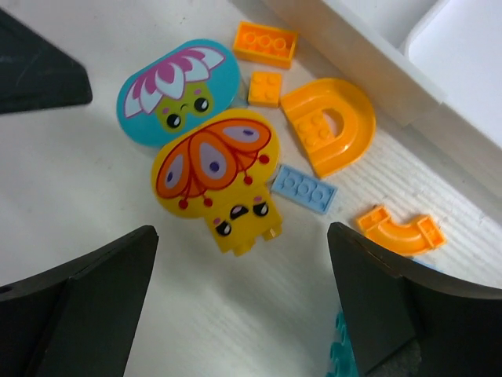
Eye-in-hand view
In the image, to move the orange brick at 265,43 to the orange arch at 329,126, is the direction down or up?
down
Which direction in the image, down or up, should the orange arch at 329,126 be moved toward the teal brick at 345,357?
down
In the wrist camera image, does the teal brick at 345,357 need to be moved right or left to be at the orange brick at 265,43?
left
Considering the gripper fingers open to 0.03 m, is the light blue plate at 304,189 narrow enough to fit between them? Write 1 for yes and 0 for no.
1
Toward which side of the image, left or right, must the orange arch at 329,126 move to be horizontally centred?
left
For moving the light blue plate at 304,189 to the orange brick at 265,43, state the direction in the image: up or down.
up
